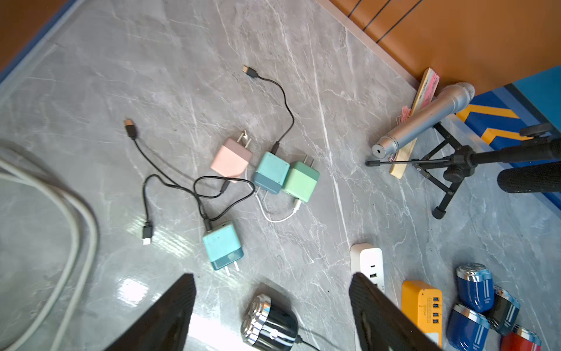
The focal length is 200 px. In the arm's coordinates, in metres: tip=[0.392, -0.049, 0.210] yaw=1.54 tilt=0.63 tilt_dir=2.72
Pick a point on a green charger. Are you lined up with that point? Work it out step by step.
Green charger: pixel (301, 180)
Going straight down, the gripper lands at: (237, 225)
Offset right in the picture ≈ 0.085 m
Offset up in the picture ≈ 0.060 m
Picture right, in the arm's axes = (cos(yaw), sin(yaw)) = (cos(1.54), sin(1.54)) = (0.031, 1.000)
Picture up, in the arm's axes = (-sin(yaw), cos(yaw)) = (-1.000, 0.031)
Move = offset right × picture right + offset up × picture up = 0.085 × (0.031, 1.000) + 0.060 × (-1.000, 0.031) = (-0.057, 0.087) m
Target = tip + move = (0.392, -0.049) + (-0.057, 0.087) = (0.335, 0.038) m
Distance to move = √((-0.057)² + 0.087²) = 0.104 m
Lined up (within 0.02 m)? 0.104 ≥ 0.02, so no
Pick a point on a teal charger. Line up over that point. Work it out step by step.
Teal charger: pixel (269, 176)
Going straight down, the gripper lands at: (237, 225)
Offset right in the picture ≈ 0.040 m
Offset up in the picture ≈ 0.064 m
Picture right, in the arm's axes = (cos(yaw), sin(yaw)) = (cos(1.54), sin(1.54)) = (0.031, 1.000)
Picture up, in the arm's axes = (-sin(yaw), cos(yaw)) = (-1.000, 0.031)
Move = offset right × picture right + offset up × picture up = 0.040 × (0.031, 1.000) + 0.064 × (-1.000, 0.031) = (-0.063, 0.042) m
Target = tip + move = (0.392, -0.049) + (-0.063, 0.042) = (0.329, -0.007) m
Distance to move = √((-0.063)² + 0.042²) = 0.076 m
Lined up already (within 0.02 m)? 0.076 ≥ 0.02, so no
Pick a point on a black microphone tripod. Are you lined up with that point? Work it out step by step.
Black microphone tripod: pixel (464, 161)
Going straight down, the gripper lands at: (237, 225)
Offset right in the picture ≈ 0.301 m
Offset up in the picture ≈ 0.082 m
Picture right, in the arm's axes = (cos(yaw), sin(yaw)) = (cos(1.54), sin(1.54)) = (0.031, 1.000)
Picture up, in the arm's axes = (-sin(yaw), cos(yaw)) = (-1.000, 0.031)
Move = offset right × picture right + offset up × picture up = 0.301 × (0.031, 1.000) + 0.082 × (-1.000, 0.031) = (-0.073, 0.304) m
Target = tip + move = (0.392, -0.049) + (-0.073, 0.304) = (0.319, 0.255) m
Distance to move = √((-0.073)² + 0.304²) = 0.313 m
Lined up (within 0.02 m)? 0.313 ≥ 0.02, so no
